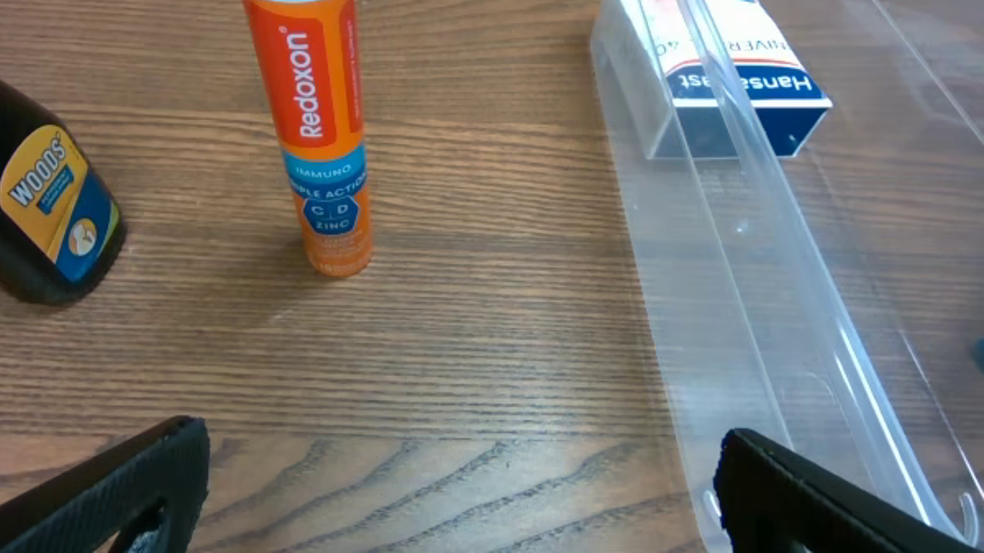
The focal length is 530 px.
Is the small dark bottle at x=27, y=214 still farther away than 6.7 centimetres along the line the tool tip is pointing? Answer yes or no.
yes
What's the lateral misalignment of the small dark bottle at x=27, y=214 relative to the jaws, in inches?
To be in line with the small dark bottle at x=27, y=214, the fingertips should slide 5.5 inches left.
